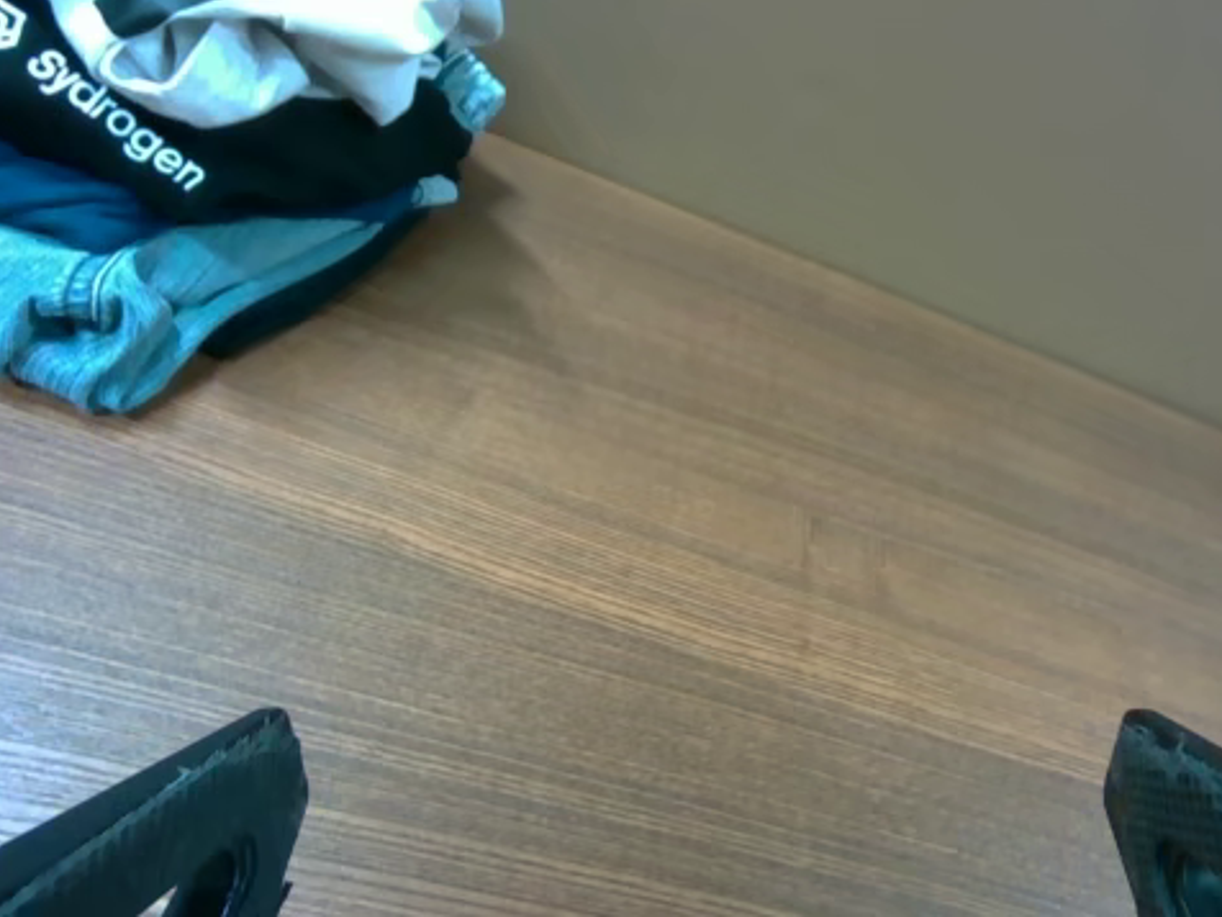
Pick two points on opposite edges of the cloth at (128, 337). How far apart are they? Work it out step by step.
Physical size ≈ 5.8 cm
Endpoints: (125, 408), (134, 246)
Size in pixels = sqrt((134 - 125)^2 + (408 - 246)^2) = 162 px
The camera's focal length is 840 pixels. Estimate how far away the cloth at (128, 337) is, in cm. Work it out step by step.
Distance = focal length * physical size / size in pixels = 840 * 5.8 / 162 = 30.1 cm
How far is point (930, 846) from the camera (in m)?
0.284
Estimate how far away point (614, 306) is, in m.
0.468
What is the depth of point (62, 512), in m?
0.259
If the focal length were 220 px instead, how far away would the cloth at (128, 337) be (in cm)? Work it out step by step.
Distance = focal length * physical size / size in pixels = 220 * 5.8 / 162 = 7.9 cm
